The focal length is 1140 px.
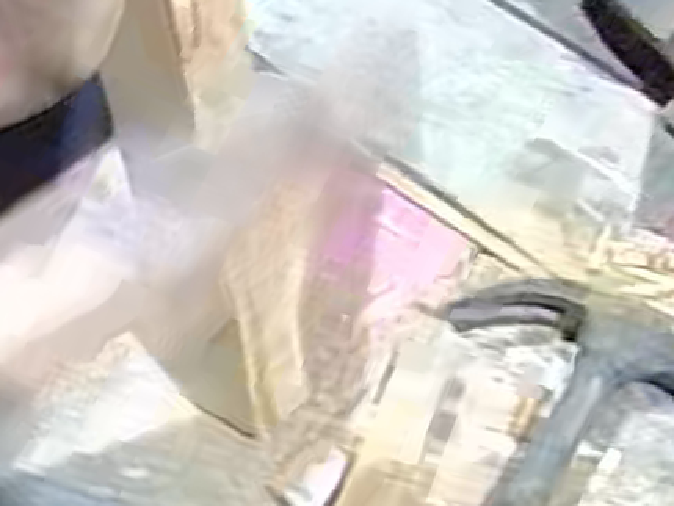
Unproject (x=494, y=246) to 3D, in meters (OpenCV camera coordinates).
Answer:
(0.078, -0.004, 0.580)

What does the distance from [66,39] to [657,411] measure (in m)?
0.344

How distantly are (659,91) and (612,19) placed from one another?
0.064m

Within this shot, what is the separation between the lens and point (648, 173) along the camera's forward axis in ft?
1.995

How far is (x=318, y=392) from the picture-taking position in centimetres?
52.4

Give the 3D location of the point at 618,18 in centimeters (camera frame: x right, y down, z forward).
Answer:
(16.8, -14.1, 69.2)

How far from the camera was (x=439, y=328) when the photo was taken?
550 mm

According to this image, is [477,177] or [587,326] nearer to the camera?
[587,326]

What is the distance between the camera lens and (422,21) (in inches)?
27.24

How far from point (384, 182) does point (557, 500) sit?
0.181 meters

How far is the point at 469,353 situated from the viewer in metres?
0.542

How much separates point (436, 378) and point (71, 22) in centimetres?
29.7

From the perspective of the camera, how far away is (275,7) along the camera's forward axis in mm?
663

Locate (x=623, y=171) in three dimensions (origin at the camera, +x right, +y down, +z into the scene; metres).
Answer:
(0.150, -0.044, 0.614)

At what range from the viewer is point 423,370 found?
537mm

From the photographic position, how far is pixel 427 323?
1.809 feet

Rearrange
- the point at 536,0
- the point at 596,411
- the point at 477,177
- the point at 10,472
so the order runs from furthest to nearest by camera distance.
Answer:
1. the point at 536,0
2. the point at 477,177
3. the point at 596,411
4. the point at 10,472

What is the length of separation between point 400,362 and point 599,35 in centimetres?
27.3

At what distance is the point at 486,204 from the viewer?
1.938 ft

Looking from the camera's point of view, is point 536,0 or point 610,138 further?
point 536,0

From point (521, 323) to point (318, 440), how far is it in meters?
0.114

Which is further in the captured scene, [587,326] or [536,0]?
[536,0]

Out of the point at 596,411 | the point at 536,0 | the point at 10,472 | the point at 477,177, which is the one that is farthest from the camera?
the point at 536,0
